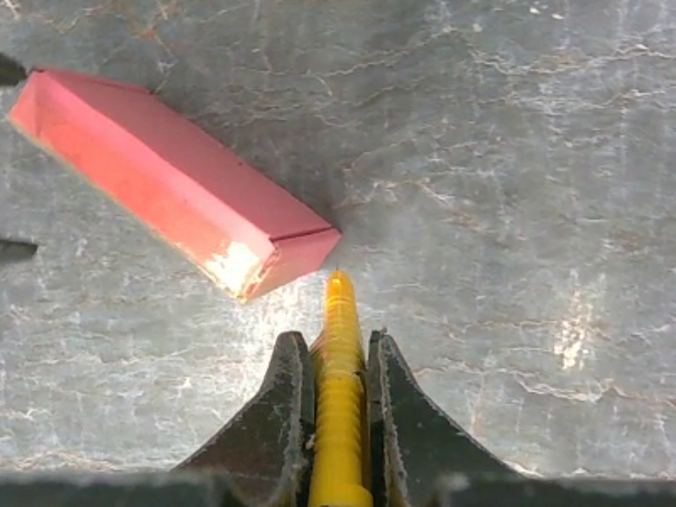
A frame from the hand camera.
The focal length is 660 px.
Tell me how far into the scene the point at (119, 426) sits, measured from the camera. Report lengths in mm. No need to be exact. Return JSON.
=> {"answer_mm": 361}
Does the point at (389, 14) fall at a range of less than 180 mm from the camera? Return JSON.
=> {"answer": false}
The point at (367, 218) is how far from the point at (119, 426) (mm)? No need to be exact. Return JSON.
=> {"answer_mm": 179}
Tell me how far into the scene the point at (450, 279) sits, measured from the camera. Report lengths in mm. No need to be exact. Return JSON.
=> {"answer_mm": 311}
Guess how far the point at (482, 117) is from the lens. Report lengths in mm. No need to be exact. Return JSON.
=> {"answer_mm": 303}
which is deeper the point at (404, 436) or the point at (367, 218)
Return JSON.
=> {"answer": "point at (367, 218)"}
